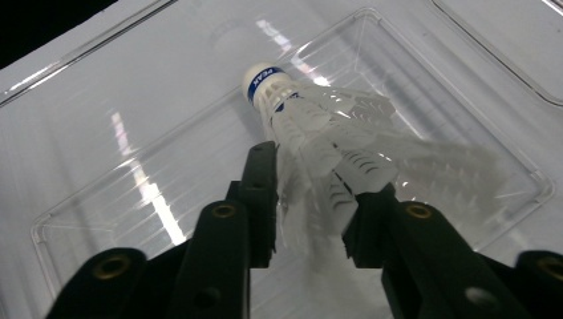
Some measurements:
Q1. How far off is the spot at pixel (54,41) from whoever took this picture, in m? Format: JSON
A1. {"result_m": 0.218}

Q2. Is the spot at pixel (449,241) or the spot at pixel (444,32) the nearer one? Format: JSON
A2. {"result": "spot at pixel (449,241)"}

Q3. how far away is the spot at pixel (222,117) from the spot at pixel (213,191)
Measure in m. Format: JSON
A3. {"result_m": 0.047}

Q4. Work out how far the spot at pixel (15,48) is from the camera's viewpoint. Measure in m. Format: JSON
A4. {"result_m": 0.221}

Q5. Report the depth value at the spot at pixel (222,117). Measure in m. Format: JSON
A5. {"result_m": 0.182}

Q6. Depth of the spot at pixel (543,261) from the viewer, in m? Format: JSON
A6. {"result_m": 0.059}

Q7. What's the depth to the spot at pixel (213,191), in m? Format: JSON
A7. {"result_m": 0.168}

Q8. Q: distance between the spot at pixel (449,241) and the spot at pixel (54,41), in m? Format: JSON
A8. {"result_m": 0.282}

